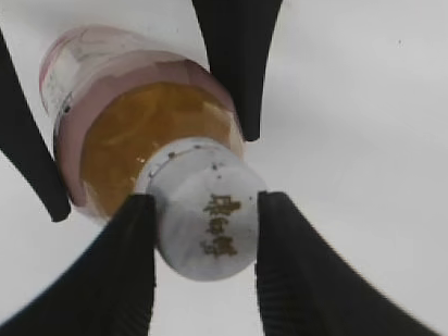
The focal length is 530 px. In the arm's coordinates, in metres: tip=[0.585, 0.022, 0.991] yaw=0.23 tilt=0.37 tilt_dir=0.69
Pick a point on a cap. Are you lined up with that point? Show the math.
Cap: pixel (207, 217)
Spot straight below the gripper: (210, 235)
Error right in the image ~ -0.001 m
Error up in the image ~ 0.004 m
Image right, in the arm's axes = (cos(yaw), sin(yaw)) = (cos(0.23), sin(0.23)) = (0.974, 0.228)
Image up, in the arm's axes = (-sin(yaw), cos(yaw)) = (-0.228, 0.974)
Move = error right * image right + error up * image up = -0.001 * (0.974, 0.228) + 0.004 * (-0.228, 0.974) = (-0.002, 0.004) m
Target = tip + move = (0.585, 0.022) + (-0.002, 0.004) = (0.583, 0.026) m
Distance to move = sqrt((-0.002)**2 + 0.004**2) = 0.004 m
Lined up (within 0.02 m)? 0.004 < 0.02, so yes
